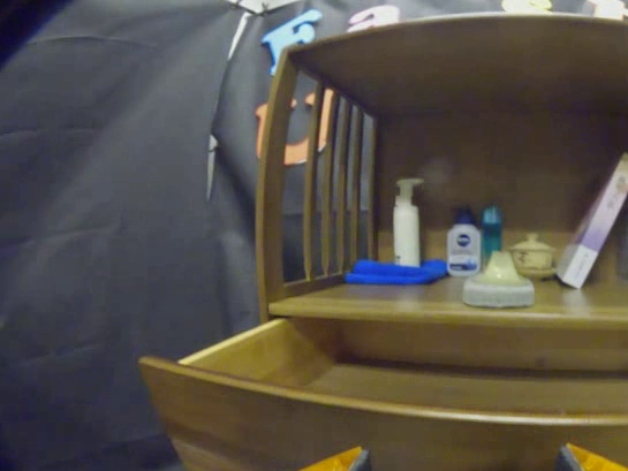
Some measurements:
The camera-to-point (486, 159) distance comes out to 62.7 cm.
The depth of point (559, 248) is 55.1 cm.
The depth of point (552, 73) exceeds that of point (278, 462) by 23.0 cm.
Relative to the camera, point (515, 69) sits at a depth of 43.6 cm.
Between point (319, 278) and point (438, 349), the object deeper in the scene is point (319, 278).
